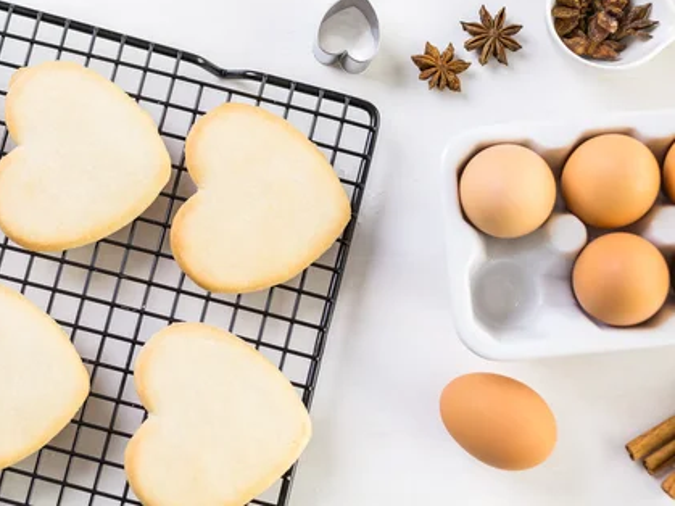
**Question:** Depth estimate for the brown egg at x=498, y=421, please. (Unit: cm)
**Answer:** Approximately 69.4 centimetres.

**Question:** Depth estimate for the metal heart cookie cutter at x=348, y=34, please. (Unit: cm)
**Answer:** Approximately 75.9 centimetres.

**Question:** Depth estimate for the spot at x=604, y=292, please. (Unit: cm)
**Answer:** Approximately 66.7 centimetres.

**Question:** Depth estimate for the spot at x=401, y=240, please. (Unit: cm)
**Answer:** Approximately 74.9 centimetres.

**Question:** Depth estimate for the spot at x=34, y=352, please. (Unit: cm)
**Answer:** Approximately 70.0 centimetres.

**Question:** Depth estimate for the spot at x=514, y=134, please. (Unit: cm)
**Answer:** Approximately 68.3 centimetres.

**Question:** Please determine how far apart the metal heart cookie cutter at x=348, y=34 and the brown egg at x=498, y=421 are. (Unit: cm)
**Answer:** Approximately 20.5 centimetres.

